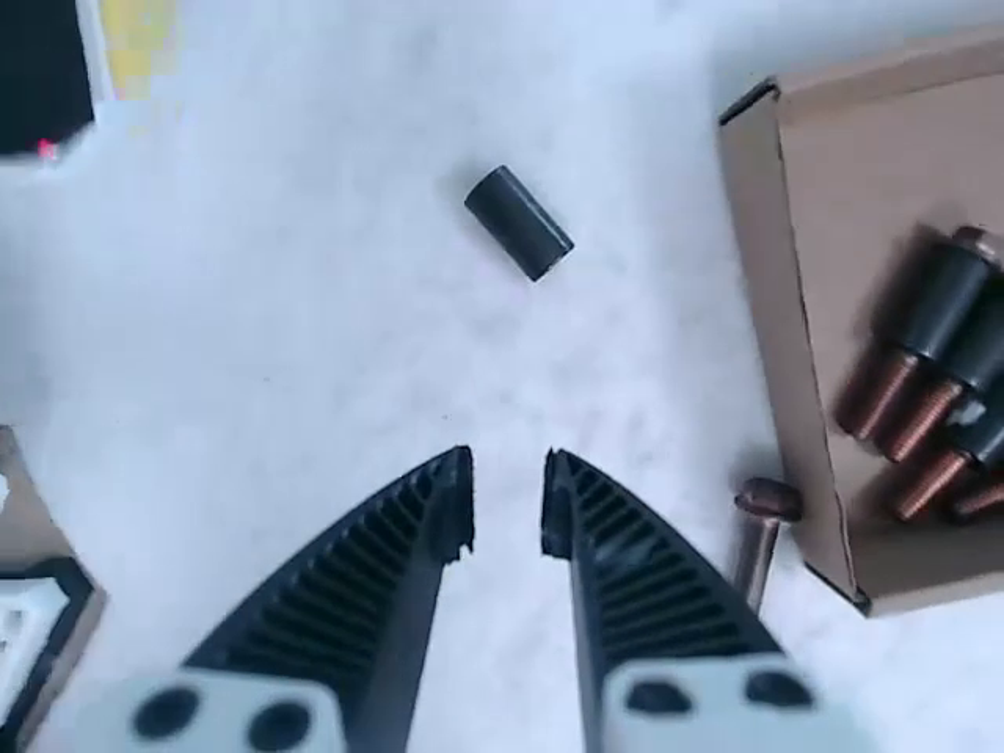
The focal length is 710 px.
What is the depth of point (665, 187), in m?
0.24
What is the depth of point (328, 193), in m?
0.23
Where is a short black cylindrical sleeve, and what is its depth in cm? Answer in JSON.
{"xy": [518, 225], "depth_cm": 22.1}
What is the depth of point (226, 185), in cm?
23.0
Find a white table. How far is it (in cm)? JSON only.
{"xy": [284, 361], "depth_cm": 23.3}
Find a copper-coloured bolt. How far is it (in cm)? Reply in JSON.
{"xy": [764, 505], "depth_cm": 23.2}
